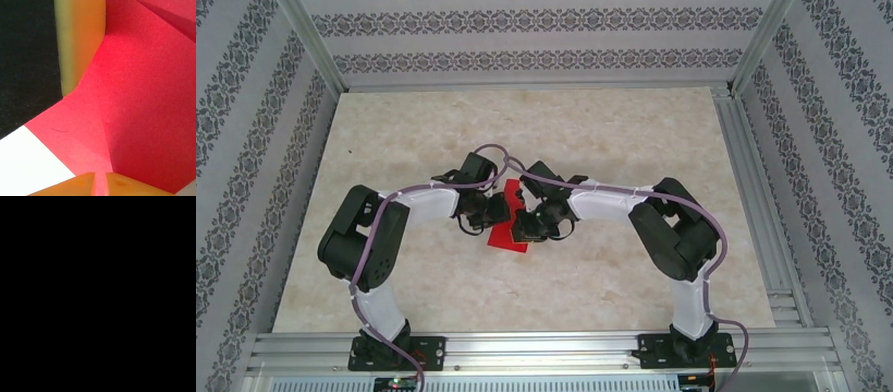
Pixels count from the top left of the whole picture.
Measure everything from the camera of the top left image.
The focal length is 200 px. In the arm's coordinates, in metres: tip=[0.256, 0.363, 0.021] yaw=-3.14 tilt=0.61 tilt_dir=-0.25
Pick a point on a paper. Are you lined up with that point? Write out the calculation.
Paper: pixel (166, 107)
Where the gripper would land if lowered vertically: (112, 170)
Offset right in the picture ≈ 0.024 m
Offset up in the picture ≈ 0.037 m
Picture right, in the arm's axes = (cos(yaw), sin(yaw)) = (cos(-3.14), sin(-3.14)) = (-1.000, -0.002)
Picture up, in the arm's axes = (-sin(yaw), cos(yaw)) = (0.002, -1.000)
Move = offset right × picture right + offset up × picture up = 0.024 × (-1.000, -0.002) + 0.037 × (0.002, -1.000) = (-0.024, -0.037) m
Goal = tip + move = (0.256, 0.363) + (-0.024, -0.037) = (0.232, 0.326) m
Distance to move = √((-0.024)² + (-0.037)²) = 0.044 m
Lined up (within 0.02 m)? 0.044 ≥ 0.02, so no
